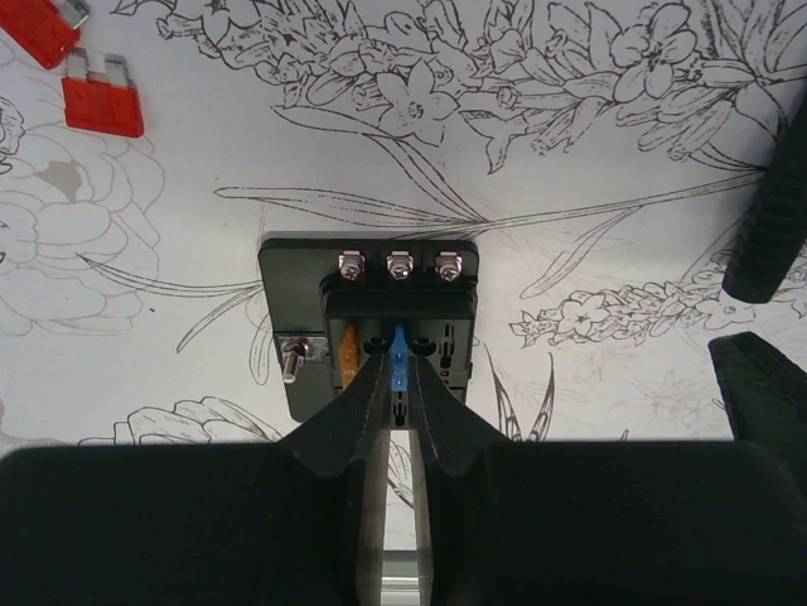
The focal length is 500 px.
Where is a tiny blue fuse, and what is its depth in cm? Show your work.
Position in the image: (399, 352)
Endpoints: (399, 326), (399, 392)
Size in pixels = 392 − 326 = 66 px
Physical size ≈ 2.0 cm
Distance from the camera = focal length × physical size ÷ size in pixels = 500 × 2.0 ÷ 66 = 15.2 cm
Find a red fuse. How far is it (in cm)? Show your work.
Position in the image: (98, 106)
Endpoints: (99, 132), (111, 56)
Size in pixels = √((111 − 99)² + (132 − 56)²) = 77 px
Physical size ≈ 2.0 cm
Distance from the camera = focal length × physical size ÷ size in pixels = 500 × 2.0 ÷ 77 = 13.0 cm
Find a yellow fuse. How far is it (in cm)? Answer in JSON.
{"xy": [348, 350], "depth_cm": 15.5}
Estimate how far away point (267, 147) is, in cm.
14.0
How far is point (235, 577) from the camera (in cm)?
3.3
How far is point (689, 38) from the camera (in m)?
0.12
